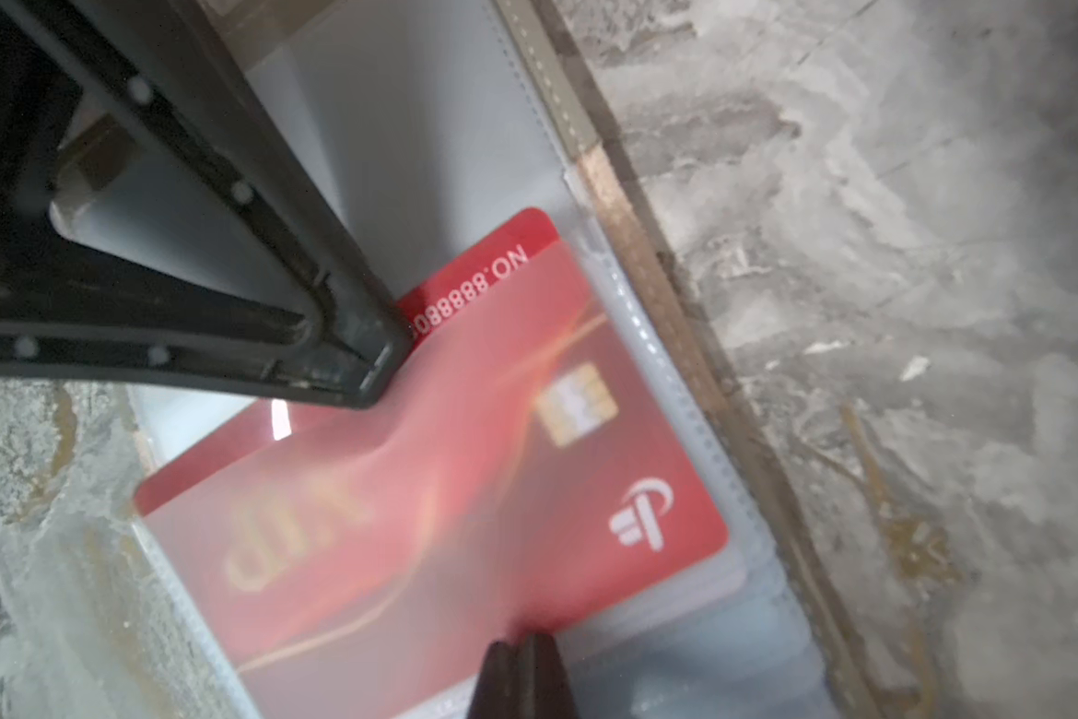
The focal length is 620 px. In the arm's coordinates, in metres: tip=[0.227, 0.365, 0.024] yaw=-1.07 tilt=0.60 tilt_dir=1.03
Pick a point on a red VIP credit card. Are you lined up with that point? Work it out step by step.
Red VIP credit card: pixel (437, 507)
Spot straight below the gripper: (529, 639)
Error right in the picture ≈ -0.012 m
Error up in the picture ≈ 0.022 m
Picture right, in the arm's axes = (cos(yaw), sin(yaw)) = (cos(-1.07), sin(-1.07)) = (0.480, -0.877)
Picture up, in the arm's axes = (-sin(yaw), cos(yaw)) = (0.877, 0.480)
Move = error right × picture right + error up × picture up = -0.012 × (0.480, -0.877) + 0.022 × (0.877, 0.480) = (0.014, 0.021) m
Target = tip + move = (0.227, 0.365) + (0.014, 0.021) = (0.241, 0.386) m
Distance to move = √(0.014² + 0.021²) = 0.025 m
Lined up (within 0.02 m)? 0.025 ≥ 0.02, so no
